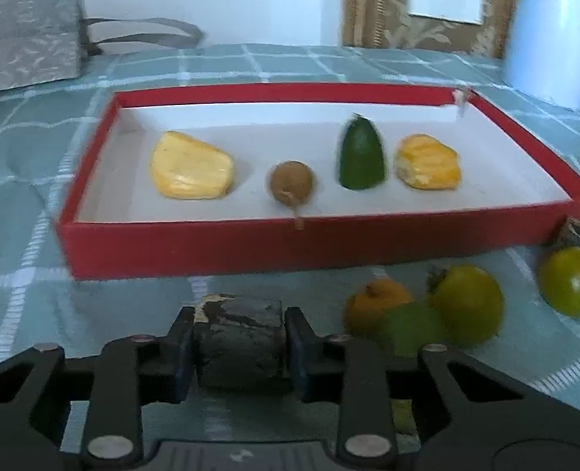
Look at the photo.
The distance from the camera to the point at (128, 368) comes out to 0.08 metres.
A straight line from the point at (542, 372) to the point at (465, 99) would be 0.29 metres long.
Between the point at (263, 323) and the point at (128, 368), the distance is 0.05 metres.
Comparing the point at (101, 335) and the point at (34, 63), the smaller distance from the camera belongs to the point at (101, 335).
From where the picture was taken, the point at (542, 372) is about 0.17 metres away.
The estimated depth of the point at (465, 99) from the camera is 0.38 metres.
